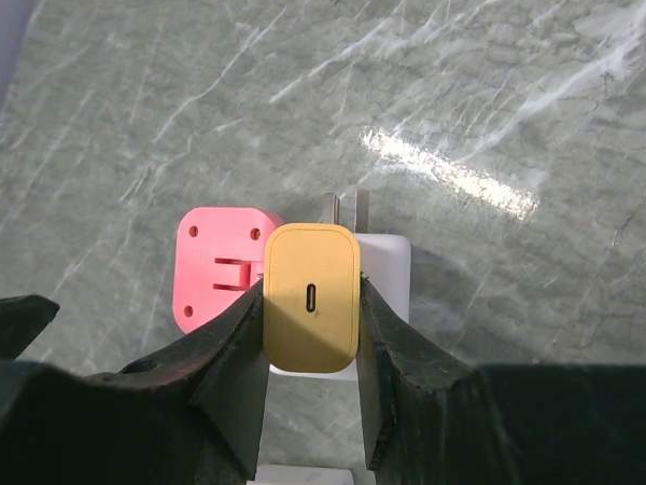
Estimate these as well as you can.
viewer distance to the surface at (x=518, y=358) (mm) ... 187
the surface at (x=253, y=410) observed depth (mm) ... 114
the surface at (x=622, y=209) depth (mm) ... 169
the surface at (x=505, y=459) camera range (mm) ... 32
distance the surface at (x=518, y=358) to the surface at (x=505, y=459) (mm) ... 176
the surface at (x=328, y=463) depth (from camera) (mm) ... 231
